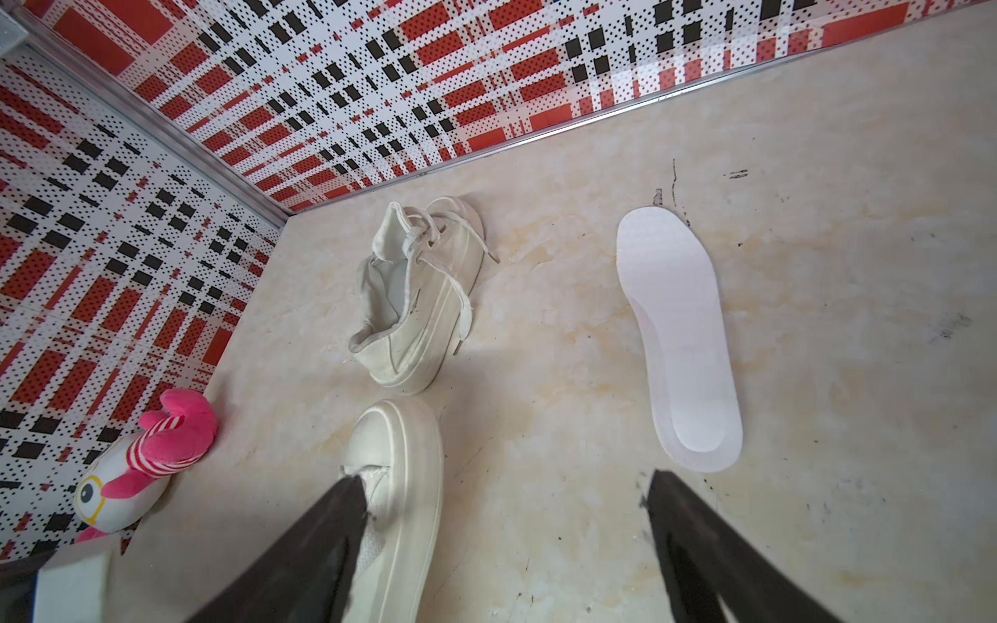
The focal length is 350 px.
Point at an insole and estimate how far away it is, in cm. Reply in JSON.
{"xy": [662, 260], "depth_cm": 34.3}
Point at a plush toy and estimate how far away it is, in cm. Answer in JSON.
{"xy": [126, 478], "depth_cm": 45.3}
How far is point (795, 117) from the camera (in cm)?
35.7
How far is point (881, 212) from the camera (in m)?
0.286
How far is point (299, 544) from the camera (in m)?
0.070
